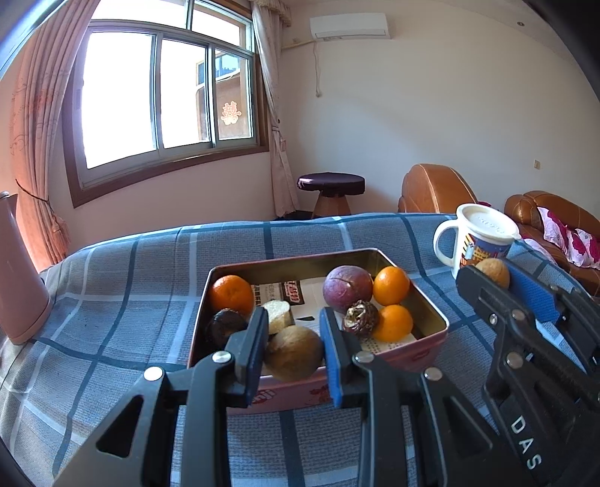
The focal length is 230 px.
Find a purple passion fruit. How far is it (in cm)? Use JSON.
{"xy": [347, 288], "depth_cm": 20.8}
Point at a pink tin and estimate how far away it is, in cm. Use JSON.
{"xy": [431, 313], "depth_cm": 16.7}
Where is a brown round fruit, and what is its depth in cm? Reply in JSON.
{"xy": [294, 354], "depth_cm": 9.3}
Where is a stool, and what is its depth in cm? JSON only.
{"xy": [332, 187], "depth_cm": 180.7}
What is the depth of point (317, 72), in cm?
181.8
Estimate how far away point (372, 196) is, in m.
2.271
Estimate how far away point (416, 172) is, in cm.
130.3
